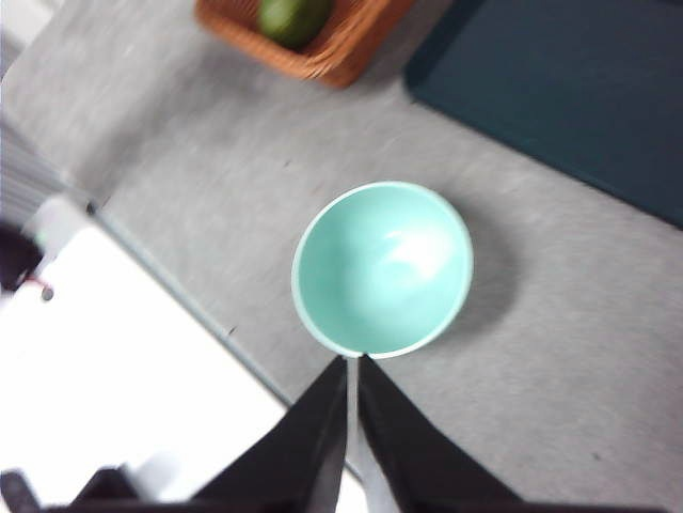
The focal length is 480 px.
### Can you tell how far the bowl near (383, 268) is from the camera?
0.364 meters

### Less than 0.2 meters from the camera: is that where the spot at pixel (524, 67) is? Write 1 for yes and 0 for no.
0

### What's the camera-distance offset of the spot at pixel (37, 285) beyond the spot at pixel (337, 73)?
0.095 meters

### What's the range from the camera to the spot at pixel (559, 224)?
0.331 meters

### how far the spot at pixel (337, 73) from the bowl near (383, 268)
0.172 meters

### Tell me the distance from the viewpoint to the spot at pixel (271, 377).
0.372 meters

